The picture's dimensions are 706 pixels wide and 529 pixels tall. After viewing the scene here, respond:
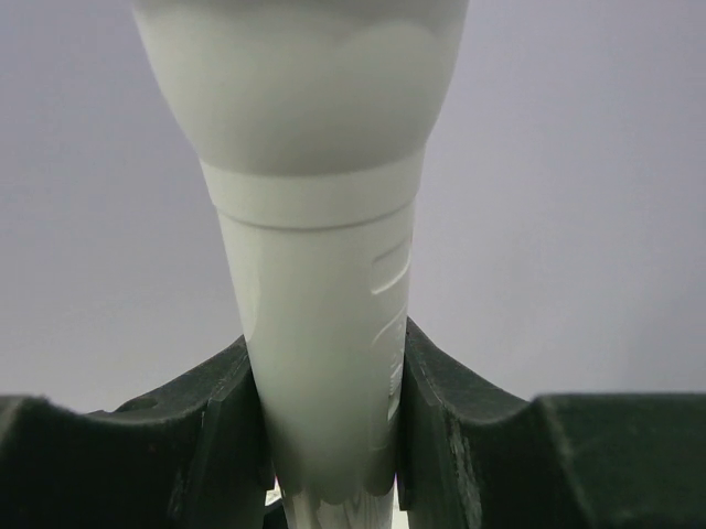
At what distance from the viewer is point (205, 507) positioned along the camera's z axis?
0.219 ft

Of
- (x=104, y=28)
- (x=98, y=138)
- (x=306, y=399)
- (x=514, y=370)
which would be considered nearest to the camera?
(x=306, y=399)

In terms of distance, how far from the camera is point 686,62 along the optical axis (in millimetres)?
237

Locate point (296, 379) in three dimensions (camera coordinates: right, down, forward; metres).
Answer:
(-0.011, 0.021, 0.080)

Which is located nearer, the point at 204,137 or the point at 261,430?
the point at 204,137

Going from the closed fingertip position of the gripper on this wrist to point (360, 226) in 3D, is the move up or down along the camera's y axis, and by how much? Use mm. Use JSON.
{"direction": "up", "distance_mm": 25}

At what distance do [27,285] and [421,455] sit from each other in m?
0.41

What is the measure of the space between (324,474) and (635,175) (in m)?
0.28

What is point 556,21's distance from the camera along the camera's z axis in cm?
24.8

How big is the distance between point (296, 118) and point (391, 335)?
45mm

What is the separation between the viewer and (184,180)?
367 mm

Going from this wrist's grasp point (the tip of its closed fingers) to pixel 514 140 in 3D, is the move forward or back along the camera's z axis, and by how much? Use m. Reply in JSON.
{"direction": "forward", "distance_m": 0.139}

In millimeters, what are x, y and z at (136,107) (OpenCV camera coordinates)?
(-169, -122, 329)

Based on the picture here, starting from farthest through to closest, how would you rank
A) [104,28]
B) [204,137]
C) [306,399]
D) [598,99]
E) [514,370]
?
[514,370]
[104,28]
[598,99]
[306,399]
[204,137]

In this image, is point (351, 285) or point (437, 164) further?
point (437, 164)

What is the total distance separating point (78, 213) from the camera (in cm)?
35.1

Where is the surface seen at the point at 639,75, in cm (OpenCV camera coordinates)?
(16.4, -11.1, 24.8)

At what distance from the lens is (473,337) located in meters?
0.40

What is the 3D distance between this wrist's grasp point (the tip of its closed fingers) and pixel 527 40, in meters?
0.22

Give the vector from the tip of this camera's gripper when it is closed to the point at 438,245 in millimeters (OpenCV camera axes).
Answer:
(78, -38, 228)

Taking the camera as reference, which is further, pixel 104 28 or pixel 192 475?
pixel 104 28

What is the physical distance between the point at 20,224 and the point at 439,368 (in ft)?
1.26

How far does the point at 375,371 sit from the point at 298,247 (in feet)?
0.11

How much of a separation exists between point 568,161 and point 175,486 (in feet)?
0.97

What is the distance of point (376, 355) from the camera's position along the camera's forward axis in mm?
80

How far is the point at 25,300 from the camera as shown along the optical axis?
14.56 inches

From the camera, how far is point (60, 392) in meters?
0.42
